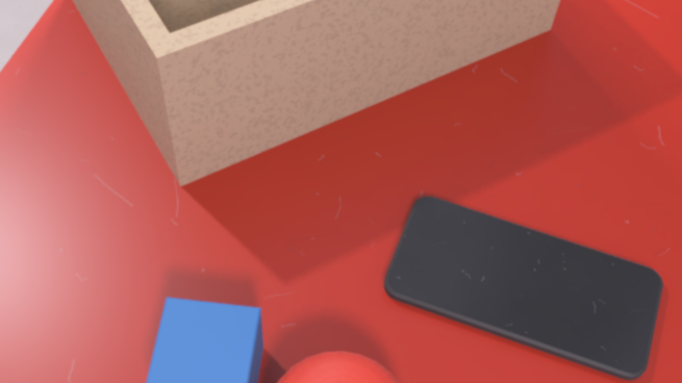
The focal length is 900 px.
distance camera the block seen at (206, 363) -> 459 millimeters
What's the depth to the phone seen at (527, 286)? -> 542 millimeters
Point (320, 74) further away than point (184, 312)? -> yes
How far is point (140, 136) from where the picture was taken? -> 603 millimeters
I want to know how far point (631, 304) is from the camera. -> 538 millimeters
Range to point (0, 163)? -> 585 millimeters
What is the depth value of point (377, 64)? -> 593 millimeters
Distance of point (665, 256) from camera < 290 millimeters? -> no
